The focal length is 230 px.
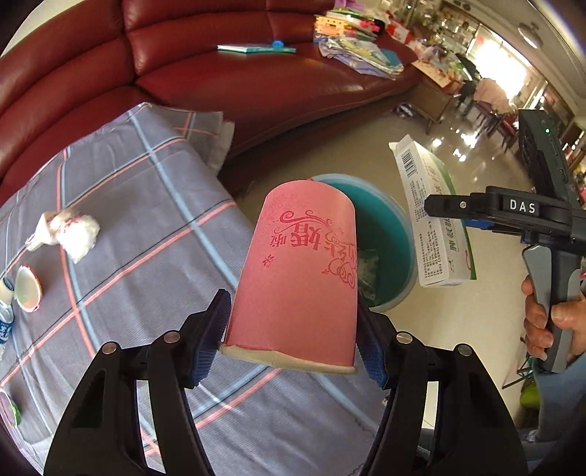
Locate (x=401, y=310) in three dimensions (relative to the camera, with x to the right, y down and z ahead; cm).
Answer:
(42.3, 26.4, 71.3)

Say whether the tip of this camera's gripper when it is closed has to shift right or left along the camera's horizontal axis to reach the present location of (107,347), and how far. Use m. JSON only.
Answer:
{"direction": "left", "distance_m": 0.069}

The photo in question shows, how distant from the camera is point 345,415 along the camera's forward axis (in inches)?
6.05

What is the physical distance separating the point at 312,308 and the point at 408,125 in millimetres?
1918

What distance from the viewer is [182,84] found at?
49.9cm

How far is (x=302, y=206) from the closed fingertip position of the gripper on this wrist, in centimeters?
5.8

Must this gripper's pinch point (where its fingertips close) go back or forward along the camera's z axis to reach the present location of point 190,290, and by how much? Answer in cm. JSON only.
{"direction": "forward", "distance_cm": 6.0}

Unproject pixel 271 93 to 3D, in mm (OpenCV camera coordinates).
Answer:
(-38, -395, 527)

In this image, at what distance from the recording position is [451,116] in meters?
1.996

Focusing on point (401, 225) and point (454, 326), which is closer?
point (401, 225)

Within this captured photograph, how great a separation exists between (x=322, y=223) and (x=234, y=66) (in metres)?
0.755

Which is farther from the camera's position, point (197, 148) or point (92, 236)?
point (197, 148)

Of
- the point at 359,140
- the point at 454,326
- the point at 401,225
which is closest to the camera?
the point at 401,225

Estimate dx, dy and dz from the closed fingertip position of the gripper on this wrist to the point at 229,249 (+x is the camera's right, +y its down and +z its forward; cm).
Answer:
(-5.5, -2.4, 8.5)

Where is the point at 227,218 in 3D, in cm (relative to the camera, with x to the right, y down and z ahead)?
(-6.1, -2.0, 23.0)

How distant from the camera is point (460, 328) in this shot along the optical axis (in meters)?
0.699

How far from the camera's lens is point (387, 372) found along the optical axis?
6.0 centimetres

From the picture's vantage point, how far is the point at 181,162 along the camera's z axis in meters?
0.258

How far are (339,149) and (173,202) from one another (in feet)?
3.327

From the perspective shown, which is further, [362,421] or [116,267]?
[116,267]

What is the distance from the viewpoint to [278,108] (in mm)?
524

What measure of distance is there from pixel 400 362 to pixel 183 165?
0.956 feet

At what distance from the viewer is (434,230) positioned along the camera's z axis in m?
0.157

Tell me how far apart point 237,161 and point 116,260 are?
1.485 feet

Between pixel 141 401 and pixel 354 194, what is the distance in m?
0.425

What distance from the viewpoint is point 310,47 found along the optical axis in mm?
865

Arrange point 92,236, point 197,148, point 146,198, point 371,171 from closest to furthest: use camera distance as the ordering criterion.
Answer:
1. point 92,236
2. point 146,198
3. point 197,148
4. point 371,171
